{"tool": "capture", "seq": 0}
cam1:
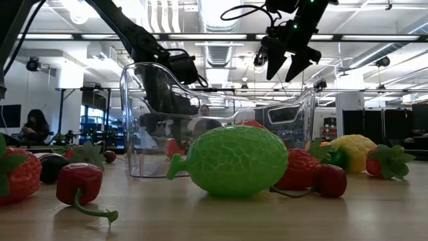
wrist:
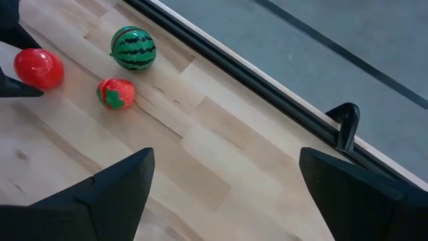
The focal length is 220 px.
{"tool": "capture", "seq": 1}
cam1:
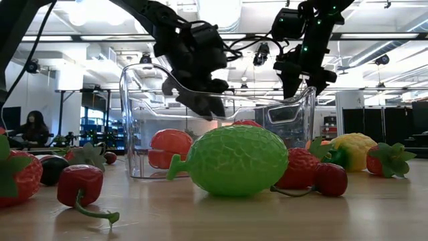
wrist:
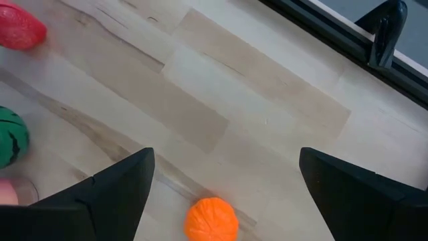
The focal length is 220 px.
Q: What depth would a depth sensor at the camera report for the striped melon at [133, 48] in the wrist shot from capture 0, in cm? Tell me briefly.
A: Somewhere near 29.5 cm.
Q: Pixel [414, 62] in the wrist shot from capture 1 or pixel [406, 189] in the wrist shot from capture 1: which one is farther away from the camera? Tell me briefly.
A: Pixel [414, 62] in the wrist shot from capture 1, I'd say.
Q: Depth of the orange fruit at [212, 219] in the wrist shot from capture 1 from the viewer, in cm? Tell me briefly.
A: Maybe 20.0 cm.
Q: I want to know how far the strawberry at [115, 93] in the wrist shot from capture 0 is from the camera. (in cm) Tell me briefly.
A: Estimated at 28.6 cm.
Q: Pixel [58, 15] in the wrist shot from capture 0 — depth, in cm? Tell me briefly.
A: Around 35.8 cm.
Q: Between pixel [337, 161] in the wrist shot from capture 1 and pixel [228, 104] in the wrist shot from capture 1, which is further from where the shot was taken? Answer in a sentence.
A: That would be pixel [228, 104] in the wrist shot from capture 1.
